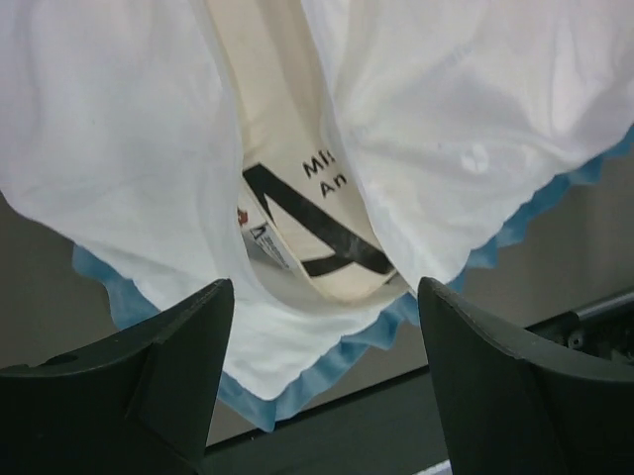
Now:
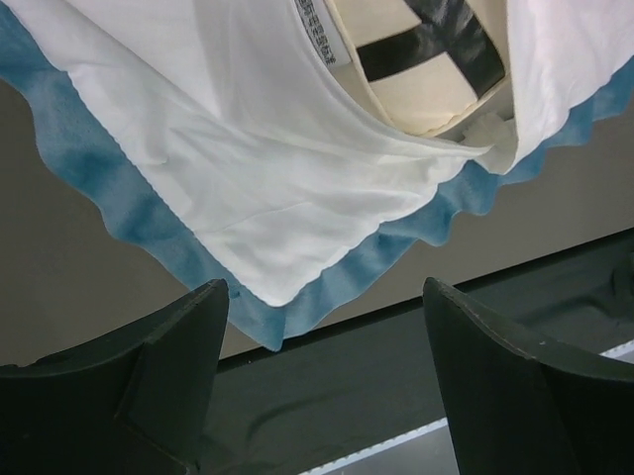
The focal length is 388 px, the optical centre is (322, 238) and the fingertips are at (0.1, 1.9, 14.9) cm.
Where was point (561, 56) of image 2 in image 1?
[435, 249]
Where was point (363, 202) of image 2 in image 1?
[326, 325]
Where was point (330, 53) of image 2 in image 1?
[285, 263]
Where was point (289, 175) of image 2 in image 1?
[272, 313]
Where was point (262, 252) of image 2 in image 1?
[256, 364]
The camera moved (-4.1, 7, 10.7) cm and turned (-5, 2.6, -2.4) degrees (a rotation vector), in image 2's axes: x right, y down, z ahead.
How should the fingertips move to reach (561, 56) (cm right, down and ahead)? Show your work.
Same point in image 1: (435, 249)
Lens distortion: small
With the camera's turn undone = (435, 249) rotated by (5, -2.6, 2.4) degrees = (416, 219)
Parallax in y = 219 - 56 = 163 px
Pixels from centre = 219 - 238 = -19 px
Depth = (focal length * move down - pixels from centre * move ahead) / parallax = (388 * 7 - (-19) * 10.7) / 163 = (2716 - (-203.3)) / 163 = 2919.3 / 163 = 17.9 cm
Right of the camera ≈ 11.2 cm
Down from the camera ≈ -8.5 cm
From the fingertips = (right, down, depth) - fingertips = (11.2, -8.5, 17.9) - (0.1, 1.9, 14.9) = (11.1, -10.4, 3.0) cm
Would the fingertips close on that exact spot? no
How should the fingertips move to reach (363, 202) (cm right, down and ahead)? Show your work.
Same point in image 1: (326, 325)
Lens distortion: small
With the camera's turn undone = (326, 325) rotated by (5, -2.6, 2.4) degrees = (306, 290)
Parallax in y = 290 - 202 = 88 px
Pixels from centre = 290 - 238 = 52 px
Depth = (focal length * move down - pixels from centre * move ahead) / parallax = (388 * 7 - 52 * 10.7) / 88 = (2716 - 556.4) / 88 = 2159.6 / 88 = 24.5 cm
Right of the camera = (x - centre x) * depth / focal length = (363 - 322) * 24.5 / 388 = 2.6 cm
Down from the camera = (y - centre y) * depth / focal length = (202 - 238) * 24.5 / 388 = -2.3 cm
From the fingertips = (right, down, depth) - fingertips = (2.6, -2.3, 24.5) - (0.1, 1.9, 14.9) = (2.5, -4.2, 9.6) cm
Would the fingertips close on that exact spot? no
